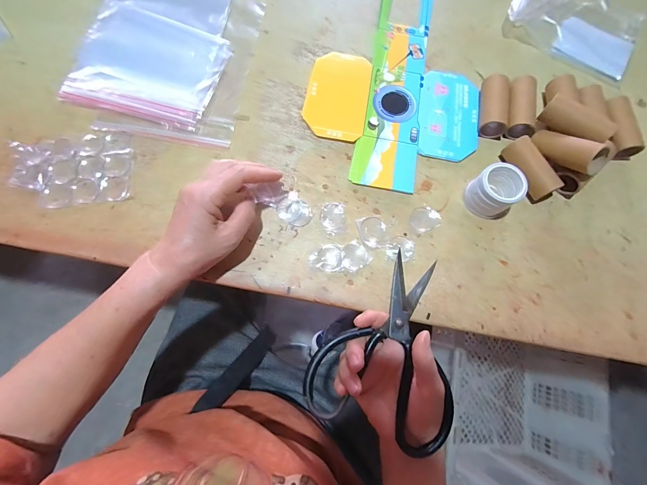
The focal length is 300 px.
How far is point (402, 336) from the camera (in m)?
0.29
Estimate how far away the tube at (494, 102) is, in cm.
38.3
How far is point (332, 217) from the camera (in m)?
0.35
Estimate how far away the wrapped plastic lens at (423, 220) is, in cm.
35.5
